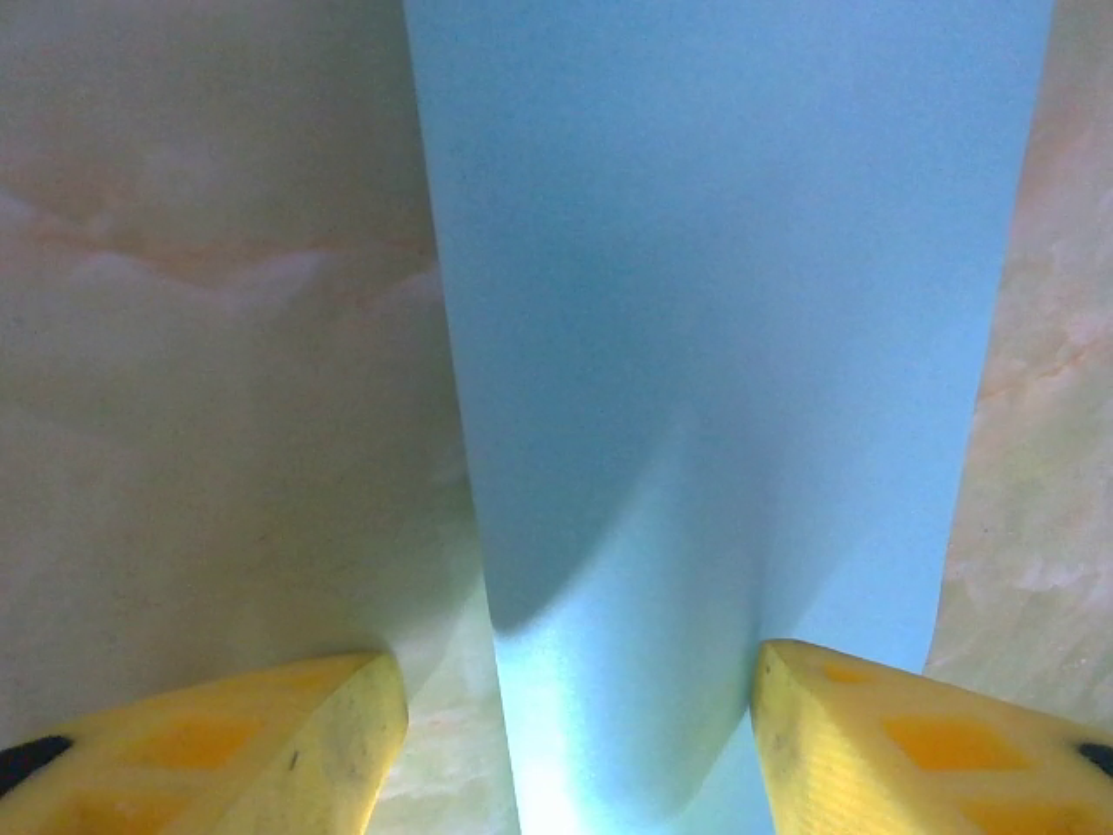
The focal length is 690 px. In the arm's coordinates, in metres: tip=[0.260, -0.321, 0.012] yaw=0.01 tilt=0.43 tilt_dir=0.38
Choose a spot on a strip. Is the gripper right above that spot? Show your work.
Strip: pixel (731, 313)
Going straight down, the gripper lands at: (564, 630)
Offset right in the picture ≈ 0.020 m
Offset up in the picture ≈ 0.044 m
Picture right, in the arm's axes = (cos(yaw), sin(yaw)) = (cos(0.01), sin(0.01)) = (1.000, 0.010)
Picture up, in the arm's axes = (-sin(yaw), cos(yaw)) = (-0.010, 1.000)
Move = offset right × picture right + offset up × picture up = 0.020 × (1.000, 0.010) + 0.044 × (-0.010, 1.000) = (0.020, 0.044) m
Target = tip + move = (0.260, -0.321) + (0.020, 0.044) = (0.280, -0.277) m
Distance to move = √(0.020² + 0.044²) = 0.048 m
Lined up (within 0.02 m)? 0.048 ≥ 0.02, so no
